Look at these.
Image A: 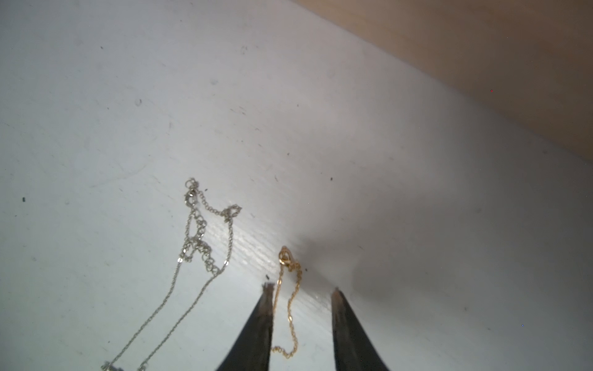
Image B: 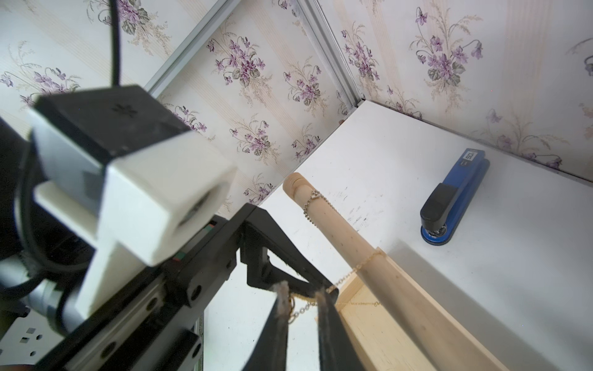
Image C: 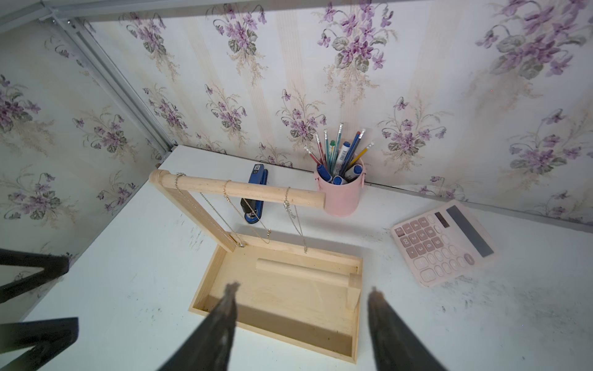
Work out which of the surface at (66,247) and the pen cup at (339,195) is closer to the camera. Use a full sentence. Looking at the surface at (66,247) and the pen cup at (339,195), what sits nearer the lens is the pen cup at (339,195).
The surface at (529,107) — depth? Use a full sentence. The estimated depth of the surface at (529,107) from the camera is 321 mm.
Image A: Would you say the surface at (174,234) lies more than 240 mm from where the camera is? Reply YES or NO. NO.
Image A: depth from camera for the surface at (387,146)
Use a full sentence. The camera sees the surface at (387,146) at a depth of 101 mm.
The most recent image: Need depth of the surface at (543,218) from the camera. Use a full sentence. The surface at (543,218) appears at a camera distance of 433 mm.
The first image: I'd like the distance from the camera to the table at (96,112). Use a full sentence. From the lens, the table at (96,112) is about 118 mm away.
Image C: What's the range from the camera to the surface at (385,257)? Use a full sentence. The z-distance from the camera to the surface at (385,257) is 419 mm.
